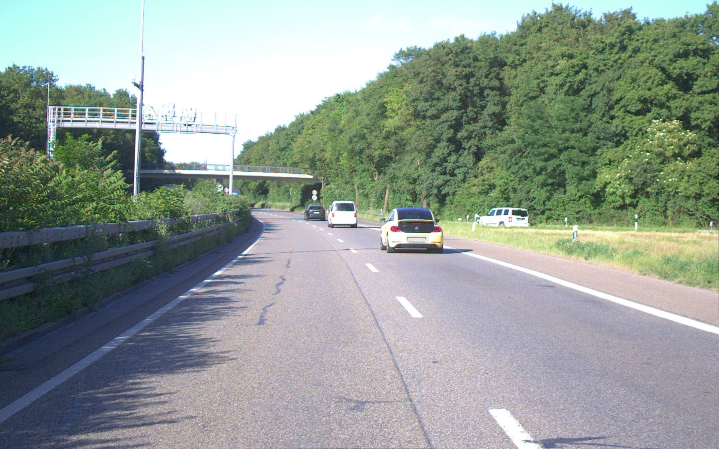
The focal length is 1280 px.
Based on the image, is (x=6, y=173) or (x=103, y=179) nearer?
(x=6, y=173)

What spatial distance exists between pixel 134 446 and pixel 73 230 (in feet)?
34.7

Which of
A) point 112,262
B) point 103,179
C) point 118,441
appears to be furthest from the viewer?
point 103,179

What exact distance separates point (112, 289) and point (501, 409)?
35.2 ft

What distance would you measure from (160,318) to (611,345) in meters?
6.07

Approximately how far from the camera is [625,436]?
28.4 feet

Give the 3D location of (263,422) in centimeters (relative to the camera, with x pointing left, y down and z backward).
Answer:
(66, 142, -904)

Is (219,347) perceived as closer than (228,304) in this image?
Yes

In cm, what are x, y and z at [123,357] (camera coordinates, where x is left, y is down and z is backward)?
(236, 138, -1295)

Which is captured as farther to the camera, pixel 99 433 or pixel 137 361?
pixel 137 361

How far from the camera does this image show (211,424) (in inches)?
355

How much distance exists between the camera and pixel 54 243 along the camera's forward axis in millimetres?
16471

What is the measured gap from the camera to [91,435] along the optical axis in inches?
339

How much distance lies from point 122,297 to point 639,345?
29.2 ft

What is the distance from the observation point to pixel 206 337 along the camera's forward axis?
14.8 meters

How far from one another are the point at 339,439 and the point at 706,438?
245 centimetres

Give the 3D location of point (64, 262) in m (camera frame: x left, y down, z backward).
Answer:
(3.90, 0.56, -17.09)

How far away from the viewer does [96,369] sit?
39.0 feet

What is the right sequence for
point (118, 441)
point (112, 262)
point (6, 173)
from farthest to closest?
point (112, 262) > point (6, 173) > point (118, 441)

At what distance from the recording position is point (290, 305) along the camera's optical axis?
64.1ft

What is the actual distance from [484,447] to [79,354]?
5.85m

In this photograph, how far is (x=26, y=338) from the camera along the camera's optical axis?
45.8 ft

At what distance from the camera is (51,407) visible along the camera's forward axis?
31.5ft
